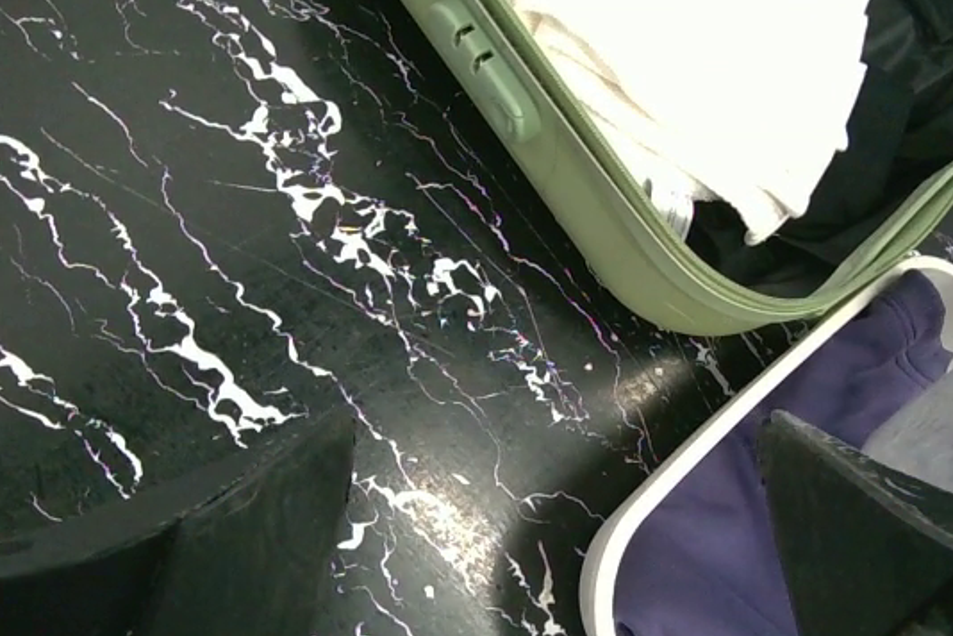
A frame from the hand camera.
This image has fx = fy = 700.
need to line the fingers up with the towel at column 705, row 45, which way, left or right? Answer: right
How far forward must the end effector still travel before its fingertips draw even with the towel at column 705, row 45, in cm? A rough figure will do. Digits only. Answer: 32
